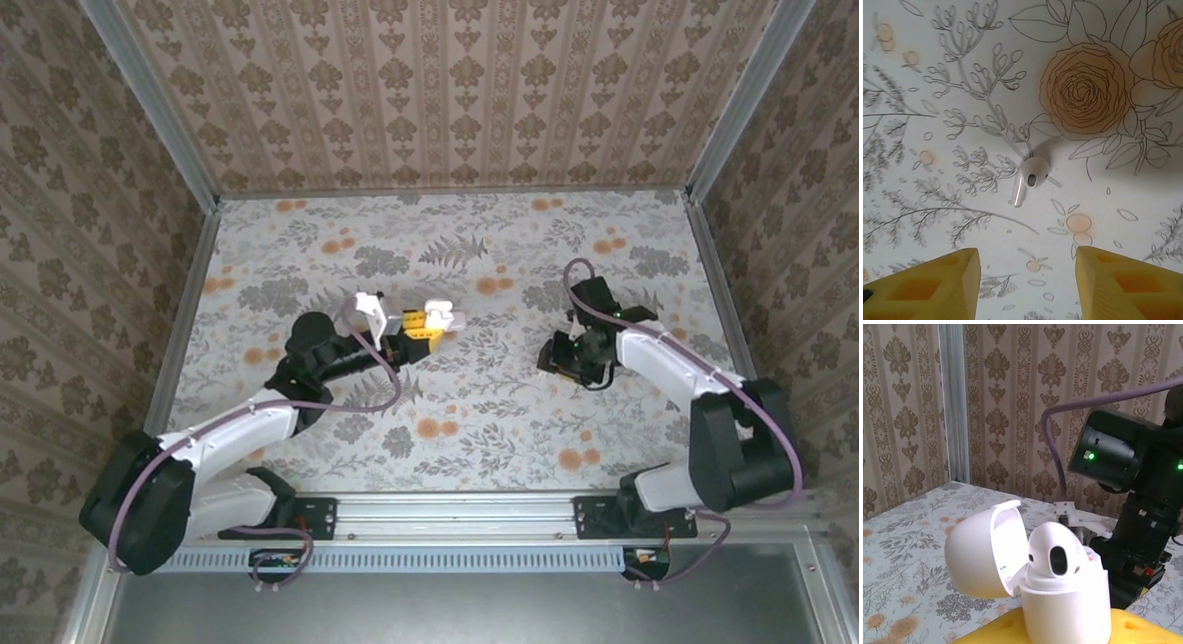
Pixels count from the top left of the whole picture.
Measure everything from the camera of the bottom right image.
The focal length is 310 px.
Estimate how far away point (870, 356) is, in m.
0.576
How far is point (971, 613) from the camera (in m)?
0.412
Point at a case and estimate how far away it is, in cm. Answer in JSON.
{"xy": [1066, 629], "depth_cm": 6.6}
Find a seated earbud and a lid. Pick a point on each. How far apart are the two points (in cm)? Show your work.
Seated earbud: at (1055, 559), depth ~ 6.7 cm
Lid: at (984, 550), depth ~ 6.7 cm
Gap across the image ~ 1.6 cm
Depth gap = 6.7 - 6.7 = 0.0 cm
Straight-line distance = sqrt(gap across the image**2 + depth gap**2) = sqrt(1.6**2 + 0.0**2) = 1.6 cm
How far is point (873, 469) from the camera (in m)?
0.637
